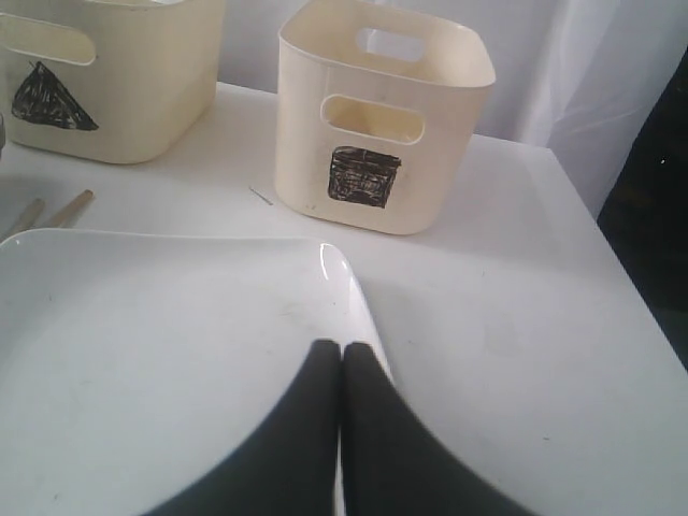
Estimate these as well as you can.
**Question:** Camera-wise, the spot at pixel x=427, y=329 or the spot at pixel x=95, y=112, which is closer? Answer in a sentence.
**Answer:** The spot at pixel x=427, y=329 is nearer.

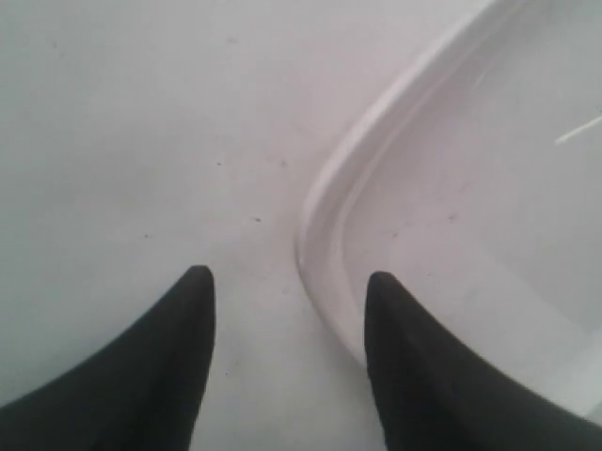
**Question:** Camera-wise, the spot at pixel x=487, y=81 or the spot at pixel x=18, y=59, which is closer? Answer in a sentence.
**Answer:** The spot at pixel x=18, y=59 is nearer.

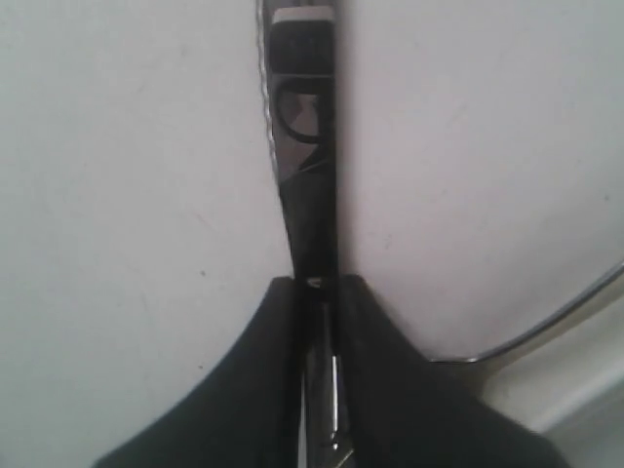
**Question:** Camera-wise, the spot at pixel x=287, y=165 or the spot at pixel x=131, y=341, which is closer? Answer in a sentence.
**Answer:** The spot at pixel x=287, y=165 is nearer.

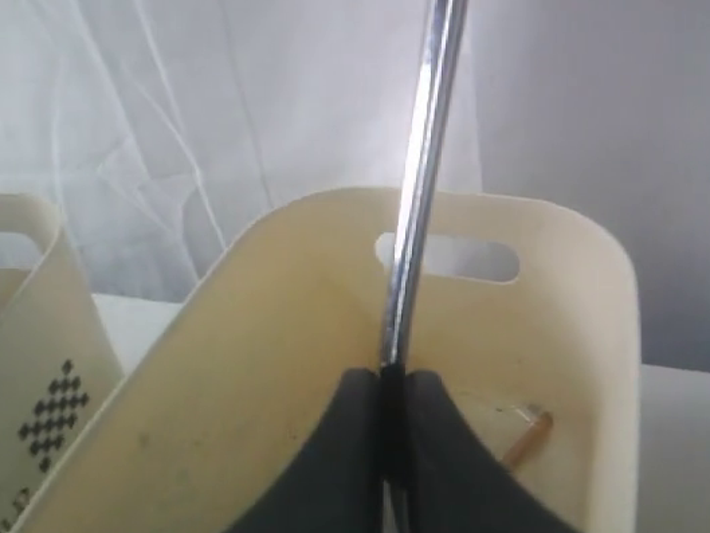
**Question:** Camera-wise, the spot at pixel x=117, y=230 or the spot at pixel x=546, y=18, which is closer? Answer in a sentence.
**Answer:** The spot at pixel x=546, y=18 is nearer.

